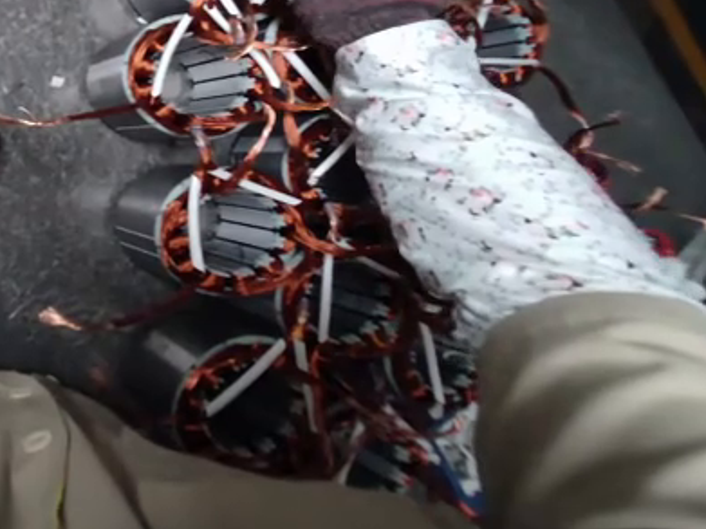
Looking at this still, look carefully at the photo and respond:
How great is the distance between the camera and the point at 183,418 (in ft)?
1.555

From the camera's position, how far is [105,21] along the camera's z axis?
41.0cm

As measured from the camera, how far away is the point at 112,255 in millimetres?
482

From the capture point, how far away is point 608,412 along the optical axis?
291 mm

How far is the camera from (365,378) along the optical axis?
1.868 ft

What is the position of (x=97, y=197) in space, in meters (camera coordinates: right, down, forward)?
(-0.195, -0.058, 0.456)

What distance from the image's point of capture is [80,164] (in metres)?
0.436

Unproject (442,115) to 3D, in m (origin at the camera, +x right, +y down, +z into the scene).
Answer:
(0.055, -0.113, 0.372)

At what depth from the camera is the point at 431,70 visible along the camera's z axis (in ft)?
1.204

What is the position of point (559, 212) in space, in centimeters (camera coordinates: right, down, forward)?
(9.4, -3.9, 35.8)

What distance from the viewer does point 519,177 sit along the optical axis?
0.360 metres

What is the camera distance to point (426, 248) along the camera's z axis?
1.284 feet
